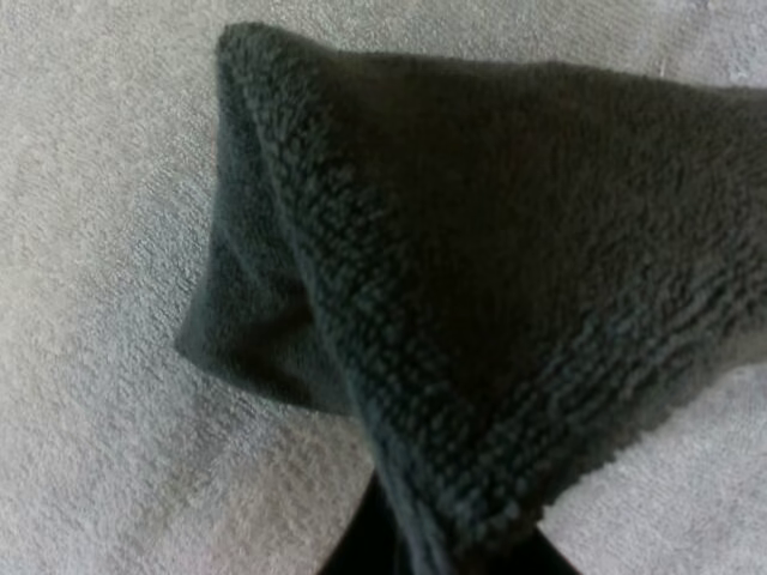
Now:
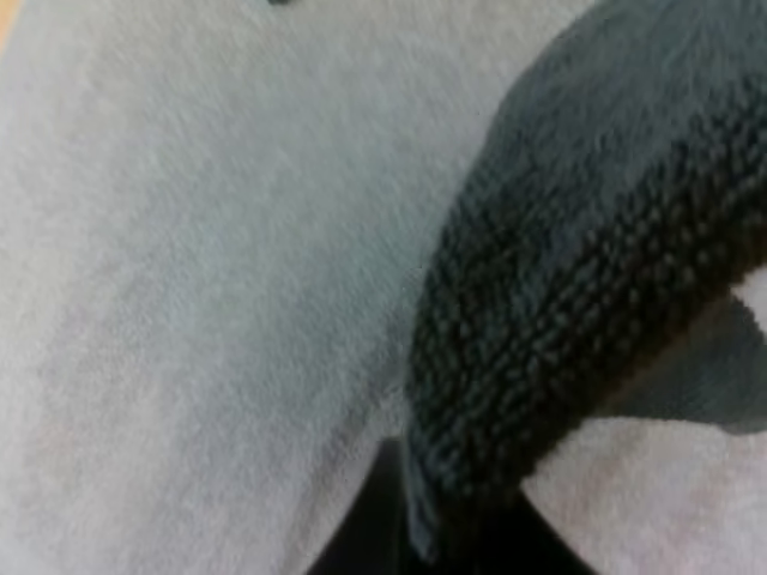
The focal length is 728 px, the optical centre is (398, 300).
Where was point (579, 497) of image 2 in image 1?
out of view
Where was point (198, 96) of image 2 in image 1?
out of view
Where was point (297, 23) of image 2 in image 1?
out of view
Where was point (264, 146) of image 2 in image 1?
out of view
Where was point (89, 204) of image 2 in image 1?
out of view
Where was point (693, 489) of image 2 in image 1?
out of view
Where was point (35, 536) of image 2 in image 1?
out of view
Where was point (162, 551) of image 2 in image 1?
out of view
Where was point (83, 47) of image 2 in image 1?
out of view
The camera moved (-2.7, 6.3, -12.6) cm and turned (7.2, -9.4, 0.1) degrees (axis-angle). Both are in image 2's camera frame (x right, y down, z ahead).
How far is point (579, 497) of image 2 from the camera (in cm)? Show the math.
In image 1: out of view, so can't triangulate
Depth ≈ 39.5 cm
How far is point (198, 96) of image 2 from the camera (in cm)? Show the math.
In image 1: out of view, so can't triangulate
Depth ≈ 47.3 cm
